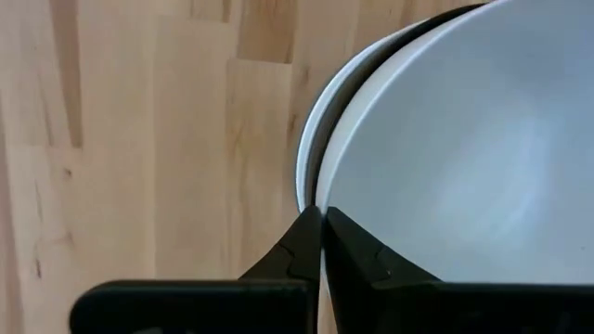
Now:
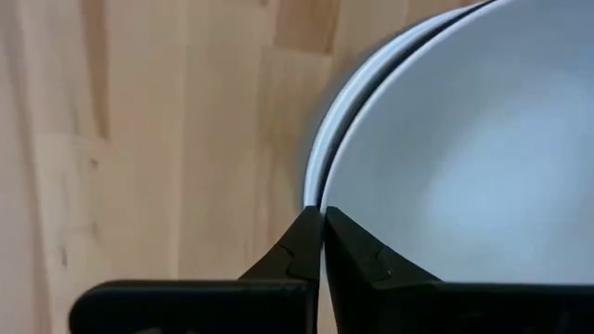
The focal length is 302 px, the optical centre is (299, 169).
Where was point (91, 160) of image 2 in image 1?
[65, 169]
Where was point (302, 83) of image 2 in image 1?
[266, 90]
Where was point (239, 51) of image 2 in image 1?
[206, 62]
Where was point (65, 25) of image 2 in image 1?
[38, 42]
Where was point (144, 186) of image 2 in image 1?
[118, 192]
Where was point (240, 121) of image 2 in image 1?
[210, 126]
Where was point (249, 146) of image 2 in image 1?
[219, 150]
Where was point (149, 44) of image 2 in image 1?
[121, 58]
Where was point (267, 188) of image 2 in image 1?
[239, 190]
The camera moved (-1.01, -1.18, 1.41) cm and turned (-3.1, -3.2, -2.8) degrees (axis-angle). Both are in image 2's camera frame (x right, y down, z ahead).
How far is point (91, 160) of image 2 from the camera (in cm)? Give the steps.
In image 1: (65, 169)
Lens distortion: small
Corrected for the turn = (65, 169) rotated by (3.1, 3.2, 2.8) degrees = (91, 142)
Parallax in y = 142 - 160 = -18 px
Pixels from centre = 142 - 169 = -27 px
Depth = (focal length * move down - pixels from centre * move ahead) / parallax = (302 * (-1.18) - (-27) * 1.41) / (-18) = (-356.36 - (-38.07)) / (-18) = -318.29 / (-18) = 17.7 cm
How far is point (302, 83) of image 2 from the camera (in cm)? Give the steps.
In image 1: (266, 90)
Lens distortion: small
Corrected for the turn = (266, 90) rotated by (3.1, 3.2, 2.8) degrees = (287, 72)
Parallax in x = 287 - 302 = -15 px
Pixels from centre = 287 - 299 = -12 px
Depth = (focal length * move right - pixels from centre * move ahead) / parallax = (302 * (-1.01) - (-12) * 1.41) / (-15) = (-305.02 - (-16.92)) / (-15) = -288.1 / (-15) = 19.2 cm
